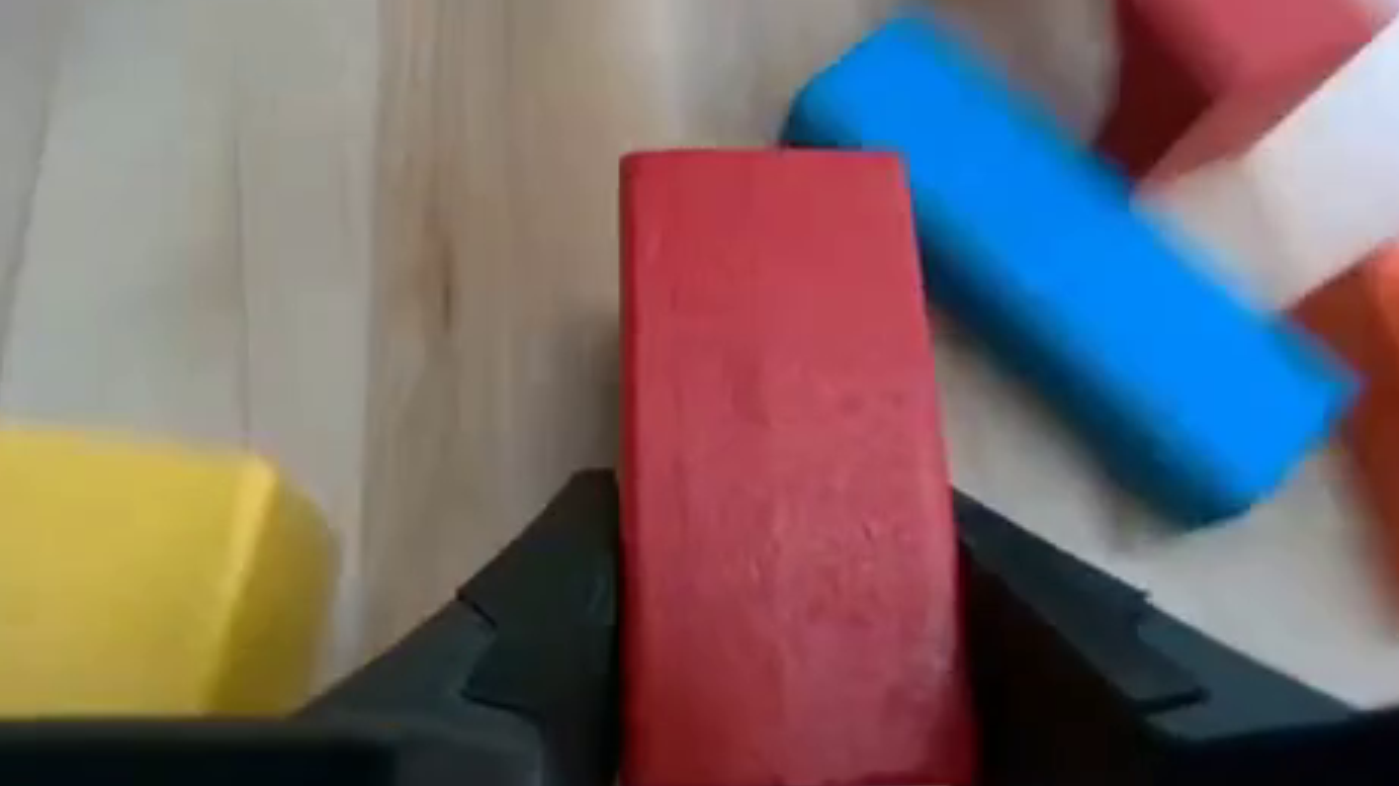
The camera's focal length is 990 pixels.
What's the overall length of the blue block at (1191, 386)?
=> About 7.5 centimetres
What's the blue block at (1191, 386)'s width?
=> About 2.8 centimetres
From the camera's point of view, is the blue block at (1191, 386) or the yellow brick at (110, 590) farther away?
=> The blue block
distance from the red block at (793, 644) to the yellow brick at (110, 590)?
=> About 5.8 centimetres
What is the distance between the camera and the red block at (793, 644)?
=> About 8.1 centimetres
